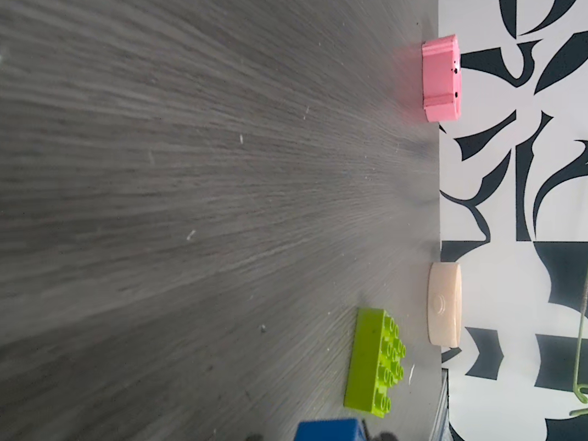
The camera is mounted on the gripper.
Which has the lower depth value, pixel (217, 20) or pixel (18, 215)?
pixel (18, 215)
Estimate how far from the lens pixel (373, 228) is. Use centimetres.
29.2 centimetres
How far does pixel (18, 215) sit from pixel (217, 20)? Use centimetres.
8.7 centimetres
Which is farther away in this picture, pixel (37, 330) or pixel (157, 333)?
pixel (157, 333)
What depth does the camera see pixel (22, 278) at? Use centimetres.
7.5 centimetres
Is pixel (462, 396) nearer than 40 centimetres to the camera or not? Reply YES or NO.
NO
